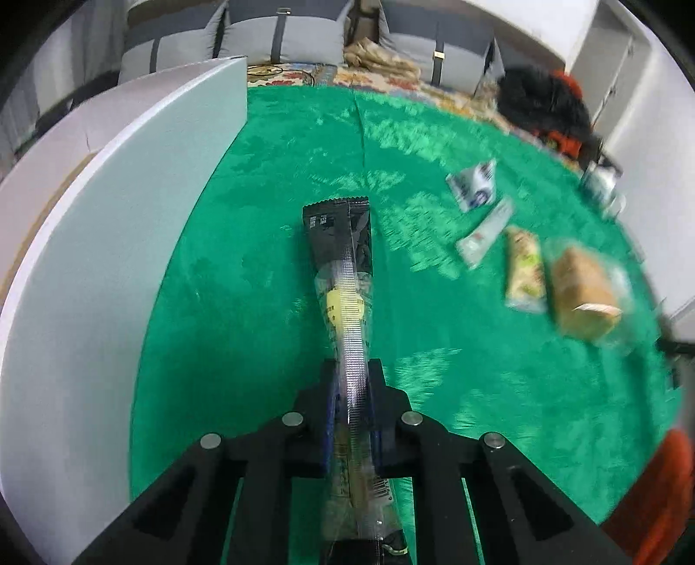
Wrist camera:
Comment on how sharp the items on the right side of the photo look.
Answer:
The items on the right look blurry.
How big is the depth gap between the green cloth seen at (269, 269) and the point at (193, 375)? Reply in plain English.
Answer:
by 43 mm
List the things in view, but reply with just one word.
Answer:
Packets
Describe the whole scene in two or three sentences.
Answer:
A black gripper holds a long, clear and black packet above a surface covered in green cloth. Several small packets lie to the right, and a white open container stands on the left. Grey cushions with dark straps and a patterned fabric are visible in the background.
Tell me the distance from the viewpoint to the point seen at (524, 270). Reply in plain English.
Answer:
196 mm from the camera.
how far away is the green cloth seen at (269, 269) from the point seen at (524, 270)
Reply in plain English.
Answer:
That's roughly 206 mm.
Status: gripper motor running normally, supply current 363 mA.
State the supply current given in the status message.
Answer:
363 mA
